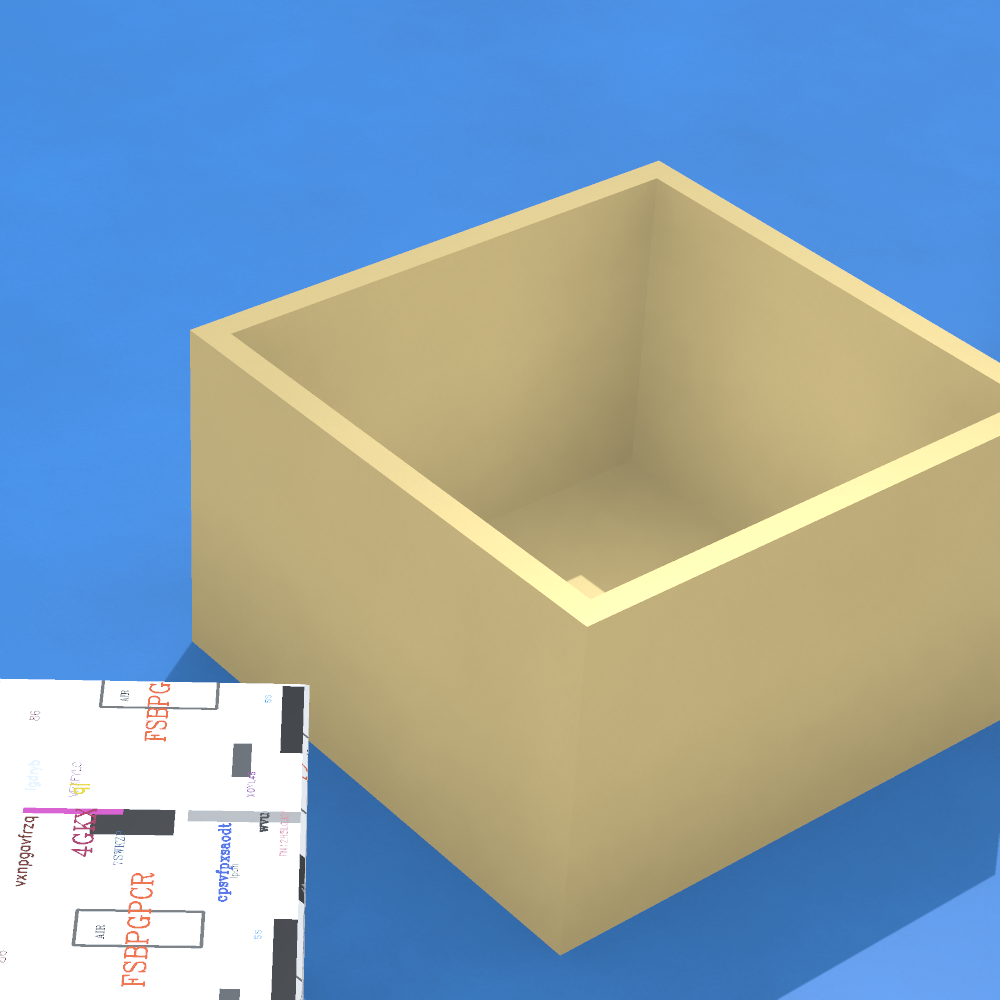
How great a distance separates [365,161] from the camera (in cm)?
75.0

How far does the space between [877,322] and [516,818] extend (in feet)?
0.390

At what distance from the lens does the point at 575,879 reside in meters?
0.516

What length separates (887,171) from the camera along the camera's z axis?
0.759 metres

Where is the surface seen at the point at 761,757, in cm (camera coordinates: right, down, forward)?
(4.5, 4.4, 53.6)

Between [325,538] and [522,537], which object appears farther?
[522,537]

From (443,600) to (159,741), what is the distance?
2.54 inches

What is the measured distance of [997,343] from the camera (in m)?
0.695

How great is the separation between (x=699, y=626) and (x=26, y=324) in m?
0.230

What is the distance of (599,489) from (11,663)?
127mm

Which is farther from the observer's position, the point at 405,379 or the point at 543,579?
the point at 405,379

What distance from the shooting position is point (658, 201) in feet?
1.996

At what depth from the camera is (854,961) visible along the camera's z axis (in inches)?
20.73

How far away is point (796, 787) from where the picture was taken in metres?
0.548

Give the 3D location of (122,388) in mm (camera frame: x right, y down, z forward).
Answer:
(-80, -24, 662)

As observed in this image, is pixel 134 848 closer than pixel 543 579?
Yes

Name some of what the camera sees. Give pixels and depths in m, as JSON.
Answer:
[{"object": "bin", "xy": [609, 464], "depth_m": 0.639}]

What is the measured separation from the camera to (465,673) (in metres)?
0.518
